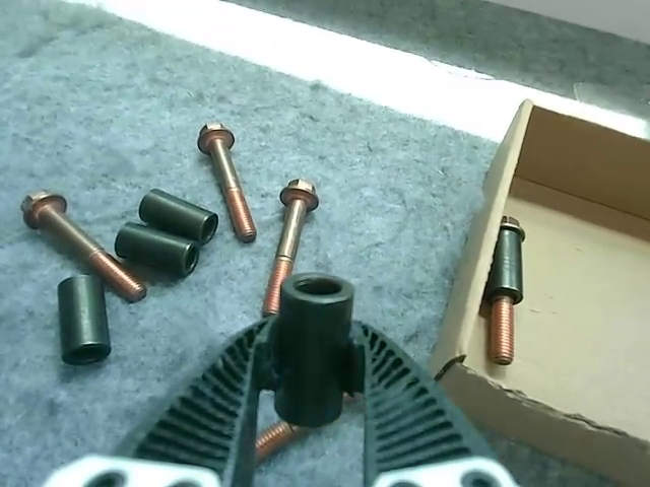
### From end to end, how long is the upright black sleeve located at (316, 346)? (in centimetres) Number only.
4.0

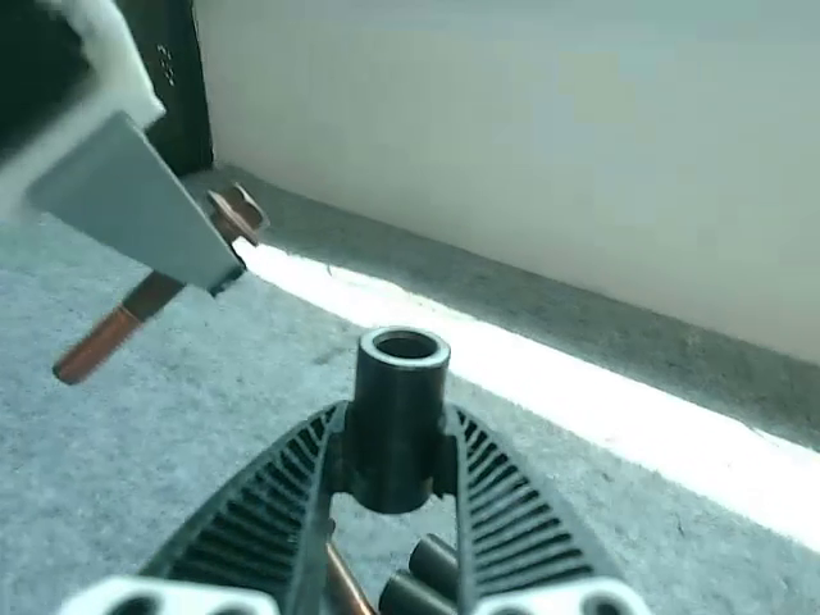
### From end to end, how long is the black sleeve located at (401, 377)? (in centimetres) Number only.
3.8

